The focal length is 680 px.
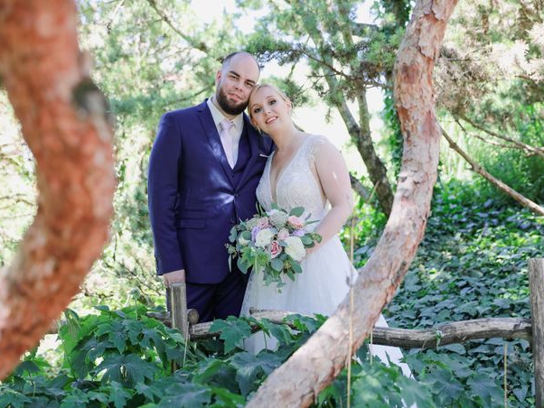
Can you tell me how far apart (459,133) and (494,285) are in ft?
15.6

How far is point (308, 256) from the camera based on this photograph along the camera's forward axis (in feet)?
12.0

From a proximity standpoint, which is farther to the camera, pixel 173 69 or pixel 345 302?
pixel 173 69

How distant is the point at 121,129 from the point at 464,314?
4.51 metres

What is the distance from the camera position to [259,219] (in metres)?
3.50

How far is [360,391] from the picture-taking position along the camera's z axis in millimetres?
2117

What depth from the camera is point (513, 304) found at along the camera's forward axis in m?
5.32

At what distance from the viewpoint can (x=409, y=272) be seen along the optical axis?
6975mm

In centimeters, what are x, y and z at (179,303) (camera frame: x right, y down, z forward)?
(-48, 52, 355)

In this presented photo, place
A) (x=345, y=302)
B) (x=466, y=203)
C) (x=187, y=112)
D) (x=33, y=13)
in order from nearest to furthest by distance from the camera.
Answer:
1. (x=33, y=13)
2. (x=345, y=302)
3. (x=187, y=112)
4. (x=466, y=203)

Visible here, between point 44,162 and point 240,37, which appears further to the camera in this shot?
point 240,37

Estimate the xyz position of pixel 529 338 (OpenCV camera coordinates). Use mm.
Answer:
(1280, 670, 3359)

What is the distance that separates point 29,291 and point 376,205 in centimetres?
763

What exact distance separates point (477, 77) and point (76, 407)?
440 centimetres

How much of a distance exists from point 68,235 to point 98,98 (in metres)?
0.25

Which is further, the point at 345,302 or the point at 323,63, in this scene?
the point at 323,63

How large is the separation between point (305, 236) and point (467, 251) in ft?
13.1

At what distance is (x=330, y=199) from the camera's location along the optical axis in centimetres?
370

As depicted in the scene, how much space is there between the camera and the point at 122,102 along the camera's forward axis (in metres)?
6.94

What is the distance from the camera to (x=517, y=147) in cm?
645

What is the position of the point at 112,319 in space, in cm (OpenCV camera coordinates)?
(-75, 54, 319)

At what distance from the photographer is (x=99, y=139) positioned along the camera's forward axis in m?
1.16

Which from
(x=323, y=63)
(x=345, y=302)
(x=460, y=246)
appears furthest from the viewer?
(x=460, y=246)
